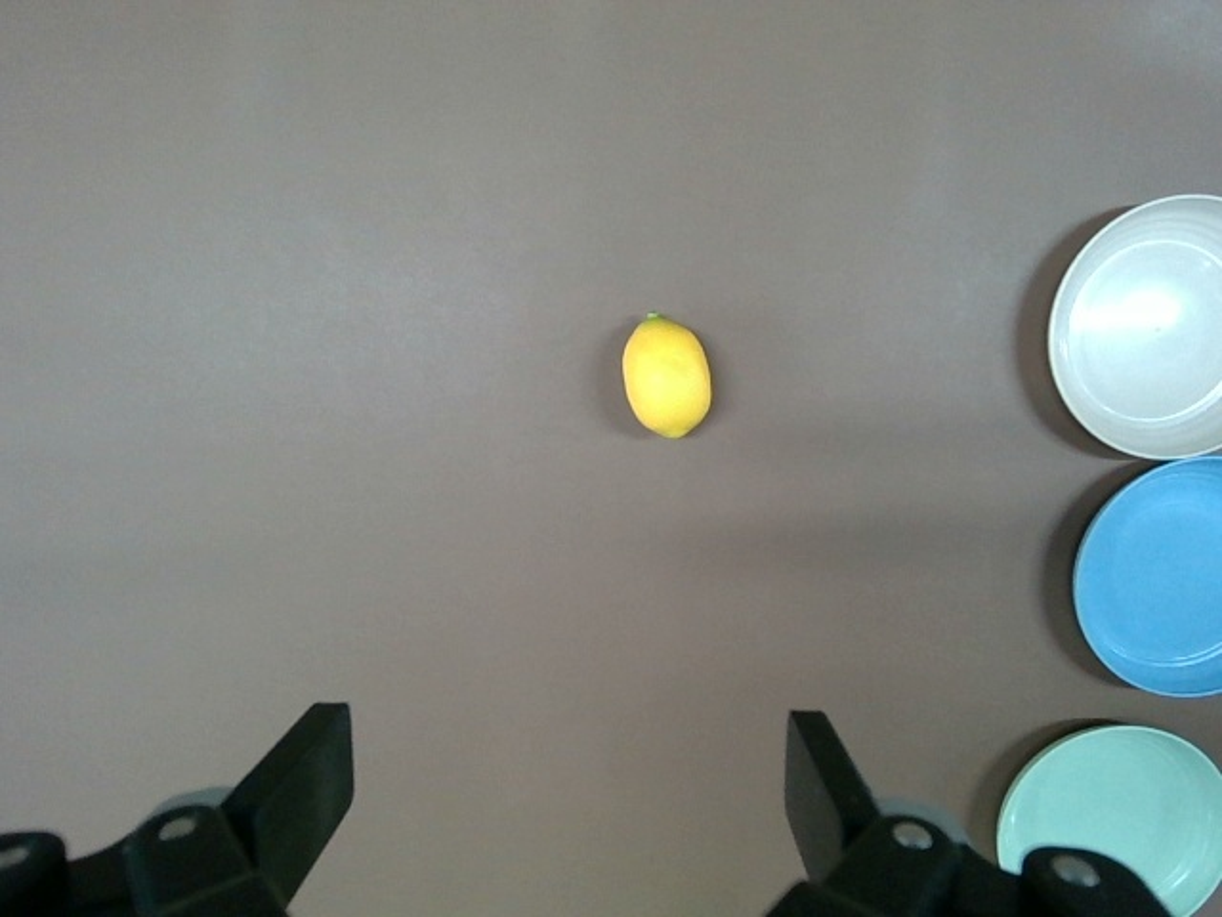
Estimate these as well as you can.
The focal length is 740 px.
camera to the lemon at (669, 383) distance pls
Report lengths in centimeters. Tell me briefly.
The distance from the camera to the lemon at (669, 383) is 52.4 cm.
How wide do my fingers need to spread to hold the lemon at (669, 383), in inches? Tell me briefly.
From the image, the width of the lemon at (669, 383) is estimated at 2.4 in.
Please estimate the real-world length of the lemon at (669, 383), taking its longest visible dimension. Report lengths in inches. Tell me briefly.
At full length, the lemon at (669, 383) measures close to 3.6 in.
